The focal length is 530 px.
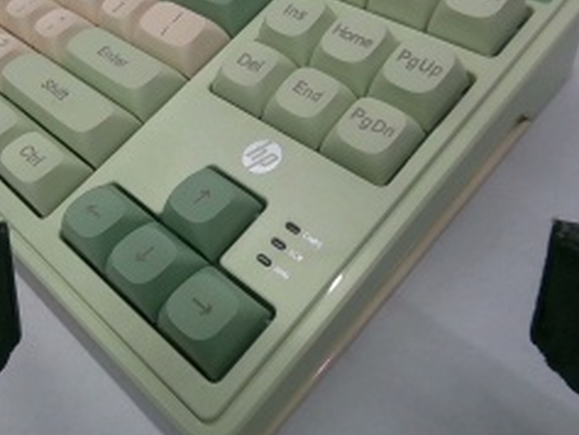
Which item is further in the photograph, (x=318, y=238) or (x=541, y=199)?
(x=541, y=199)

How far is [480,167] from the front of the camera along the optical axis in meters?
0.143

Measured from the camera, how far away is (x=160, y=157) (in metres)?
0.136

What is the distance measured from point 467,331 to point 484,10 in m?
0.077

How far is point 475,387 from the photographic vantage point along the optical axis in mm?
124

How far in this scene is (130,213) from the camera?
0.403 feet

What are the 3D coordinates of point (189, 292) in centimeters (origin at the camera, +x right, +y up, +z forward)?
(-2.1, -1.5, 10.9)

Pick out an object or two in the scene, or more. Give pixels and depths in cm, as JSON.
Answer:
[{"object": "arrow keys", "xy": [164, 250], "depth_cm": 11.6}]

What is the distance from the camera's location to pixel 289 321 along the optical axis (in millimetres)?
111

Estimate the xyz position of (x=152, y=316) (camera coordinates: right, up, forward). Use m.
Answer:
(-0.030, -0.022, 0.113)

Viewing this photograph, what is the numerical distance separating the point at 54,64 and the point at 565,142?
152 millimetres

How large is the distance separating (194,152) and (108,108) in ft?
0.092

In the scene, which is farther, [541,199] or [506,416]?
[541,199]

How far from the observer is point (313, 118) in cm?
12.9

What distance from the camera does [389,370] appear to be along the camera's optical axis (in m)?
0.127

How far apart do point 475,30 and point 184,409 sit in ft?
0.367

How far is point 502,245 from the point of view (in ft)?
0.464
